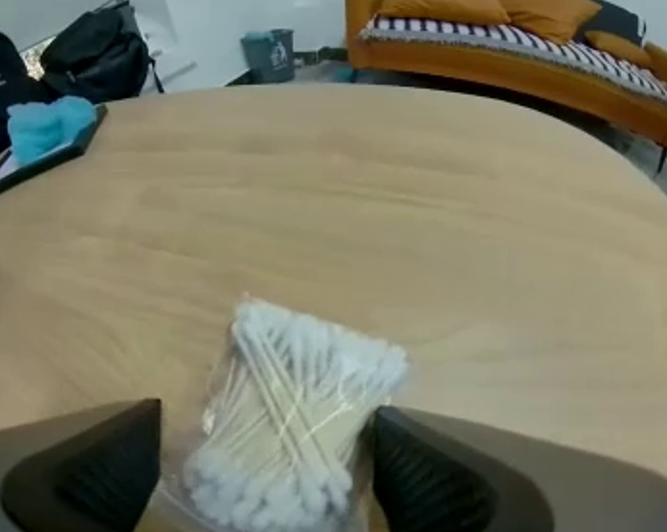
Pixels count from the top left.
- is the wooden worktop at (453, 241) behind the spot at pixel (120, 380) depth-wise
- Yes
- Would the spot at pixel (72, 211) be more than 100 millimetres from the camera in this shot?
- Yes
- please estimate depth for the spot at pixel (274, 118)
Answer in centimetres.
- About 26.5 centimetres from the camera.
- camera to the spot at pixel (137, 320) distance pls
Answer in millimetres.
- Roughly 130 millimetres from the viewpoint.
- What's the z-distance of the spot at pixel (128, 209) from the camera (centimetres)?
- Roughly 18.6 centimetres from the viewpoint.
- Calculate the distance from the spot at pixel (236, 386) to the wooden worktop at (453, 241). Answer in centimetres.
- ~13.9 centimetres
